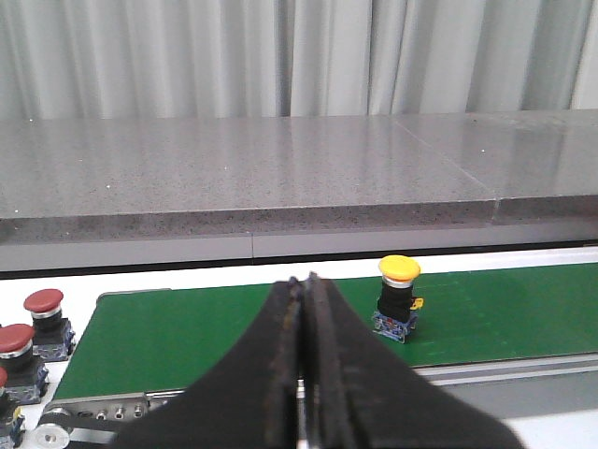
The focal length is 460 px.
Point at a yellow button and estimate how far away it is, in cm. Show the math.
Position in the image: (402, 268)
Endpoints: (379, 268), (420, 268)
Size in the image = 420 - 379 = 41 px
True size ~ 3.8 cm
Depth = focal length * true size / size in the image = 460 * 3.8 / 41 = 42.6 cm
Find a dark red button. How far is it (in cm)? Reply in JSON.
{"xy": [42, 301], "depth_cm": 48.8}
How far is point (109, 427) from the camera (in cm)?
36.0
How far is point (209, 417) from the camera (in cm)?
6.1
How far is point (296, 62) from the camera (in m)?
1.21
